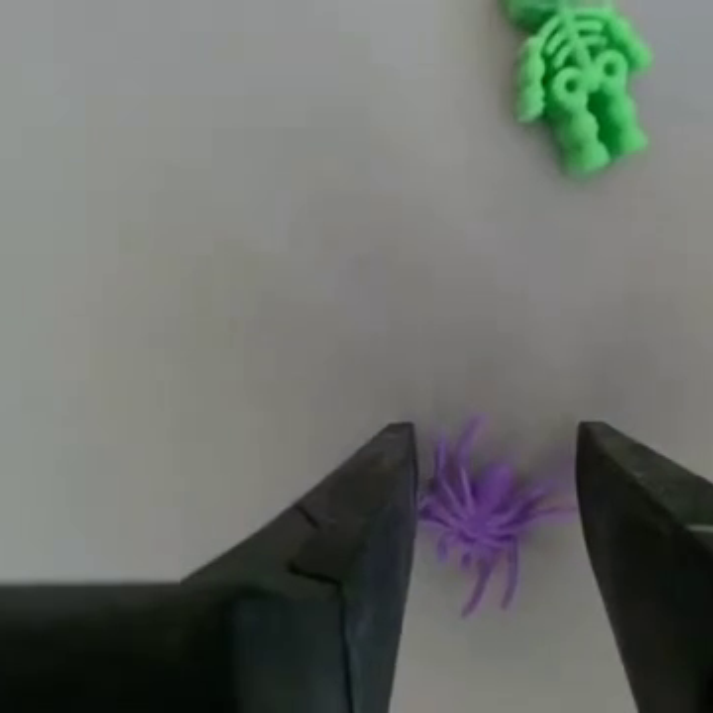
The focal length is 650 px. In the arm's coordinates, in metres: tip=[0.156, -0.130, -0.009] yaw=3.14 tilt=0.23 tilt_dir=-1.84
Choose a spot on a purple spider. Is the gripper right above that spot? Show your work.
Purple spider: at (484, 513)
Spot straight below the gripper: (490, 460)
Offset right in the image ~ -0.001 m
Offset up in the image ~ -0.010 m
Image right, in the arm's axes = (cos(yaw), sin(yaw)) = (cos(3.14), sin(3.14)) = (-1.000, 0.002)
Image up, in the arm's axes = (-sin(yaw), cos(yaw)) = (-0.002, -1.000)
Move = offset right * image right + offset up * image up = -0.001 * (-1.000, 0.002) + (-0.010) * (-0.002, -1.000) = (0.001, 0.010) m
Target = tip + move = (0.156, -0.130) + (0.001, 0.010) = (0.157, -0.120) m
Distance to move = sqrt(0.001**2 + 0.010**2) = 0.010 m
Lined up (within 0.02 m)? 0.010 < 0.02, so yes
